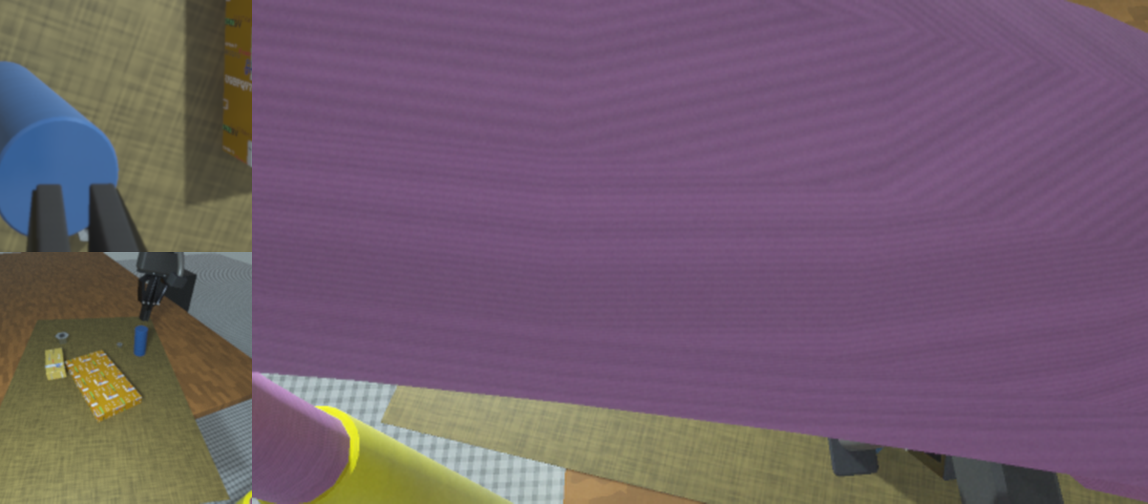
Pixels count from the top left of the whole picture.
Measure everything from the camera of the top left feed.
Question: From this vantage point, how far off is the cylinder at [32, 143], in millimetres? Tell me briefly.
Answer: The cylinder at [32, 143] has a depth from the camera of 139 millimetres.

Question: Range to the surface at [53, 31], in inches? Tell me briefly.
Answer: In this image, the depth of the surface at [53, 31] is roughly 8.6 inches.

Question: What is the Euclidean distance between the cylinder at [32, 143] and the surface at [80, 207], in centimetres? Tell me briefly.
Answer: The distance from the cylinder at [32, 143] to the surface at [80, 207] is 2.5 centimetres.

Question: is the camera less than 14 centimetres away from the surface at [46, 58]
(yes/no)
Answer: no

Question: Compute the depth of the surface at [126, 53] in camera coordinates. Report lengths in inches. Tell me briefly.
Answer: Along the camera's viewing axis, the surface at [126, 53] is 9.3 inches out.

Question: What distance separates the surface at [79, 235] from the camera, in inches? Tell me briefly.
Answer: From the lens, the surface at [79, 235] is about 9.6 inches away.

